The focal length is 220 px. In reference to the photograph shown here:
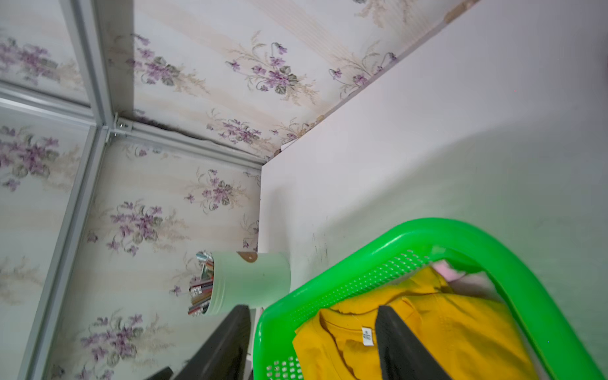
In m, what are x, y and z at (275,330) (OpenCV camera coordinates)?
(-0.044, 0.199, 0.339)

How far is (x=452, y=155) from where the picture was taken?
0.797ft

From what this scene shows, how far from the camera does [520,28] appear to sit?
213 millimetres

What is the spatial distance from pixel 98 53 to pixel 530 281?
533mm

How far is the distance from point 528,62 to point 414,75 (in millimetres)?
116

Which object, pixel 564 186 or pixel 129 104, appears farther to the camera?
pixel 129 104

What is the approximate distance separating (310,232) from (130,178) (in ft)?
1.479

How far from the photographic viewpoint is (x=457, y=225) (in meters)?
0.156

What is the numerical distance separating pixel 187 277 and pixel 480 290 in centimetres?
59.3

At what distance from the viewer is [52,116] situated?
1.544 feet

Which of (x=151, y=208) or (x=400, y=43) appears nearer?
(x=400, y=43)

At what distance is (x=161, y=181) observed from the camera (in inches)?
22.36

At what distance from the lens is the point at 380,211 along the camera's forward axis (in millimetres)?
304

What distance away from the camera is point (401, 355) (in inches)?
2.47

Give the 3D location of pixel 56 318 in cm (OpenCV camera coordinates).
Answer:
(-44.8, 21.6, 40.7)

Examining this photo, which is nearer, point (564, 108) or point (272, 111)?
point (564, 108)

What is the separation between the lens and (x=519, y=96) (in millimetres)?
205

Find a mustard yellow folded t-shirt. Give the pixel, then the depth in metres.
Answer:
[452, 337], 0.187 metres

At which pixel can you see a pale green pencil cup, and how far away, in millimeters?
(253, 282), 425 millimeters
